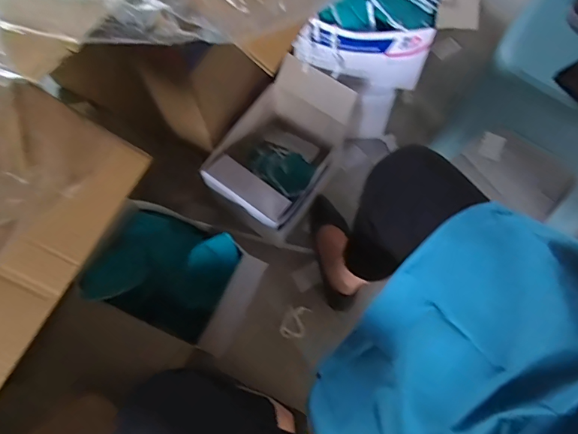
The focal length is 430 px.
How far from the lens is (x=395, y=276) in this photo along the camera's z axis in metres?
0.513

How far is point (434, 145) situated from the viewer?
48.25 inches

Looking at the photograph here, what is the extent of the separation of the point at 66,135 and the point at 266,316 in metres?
0.579

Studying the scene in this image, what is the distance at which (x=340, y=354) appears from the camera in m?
0.548

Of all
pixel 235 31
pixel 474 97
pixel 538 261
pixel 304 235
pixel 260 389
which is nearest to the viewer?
pixel 538 261

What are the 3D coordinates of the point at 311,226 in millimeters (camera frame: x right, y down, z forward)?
(54, 22, 1005)

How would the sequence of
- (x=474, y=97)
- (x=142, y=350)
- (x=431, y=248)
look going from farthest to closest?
1. (x=474, y=97)
2. (x=142, y=350)
3. (x=431, y=248)

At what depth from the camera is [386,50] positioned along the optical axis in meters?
0.818

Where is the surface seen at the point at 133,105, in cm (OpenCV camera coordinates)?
(-36.8, -26.3, 101.4)

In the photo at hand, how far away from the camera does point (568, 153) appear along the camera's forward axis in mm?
825

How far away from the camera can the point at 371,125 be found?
1.085m

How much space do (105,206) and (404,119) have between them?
88.7 cm

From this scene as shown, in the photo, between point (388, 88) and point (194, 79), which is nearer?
point (194, 79)

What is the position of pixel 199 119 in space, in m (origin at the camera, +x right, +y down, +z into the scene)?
(-0.184, -0.201, 0.880)

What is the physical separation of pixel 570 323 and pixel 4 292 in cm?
57.1

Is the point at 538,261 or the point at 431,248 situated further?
the point at 431,248

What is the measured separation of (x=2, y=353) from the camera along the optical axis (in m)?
0.457

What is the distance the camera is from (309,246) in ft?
3.396

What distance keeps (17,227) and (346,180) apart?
76.6cm

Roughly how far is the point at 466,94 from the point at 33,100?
1.075 m

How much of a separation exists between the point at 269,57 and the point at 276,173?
448 millimetres

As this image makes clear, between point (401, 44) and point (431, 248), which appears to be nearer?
point (431, 248)

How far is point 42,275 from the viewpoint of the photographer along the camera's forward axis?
48.0cm
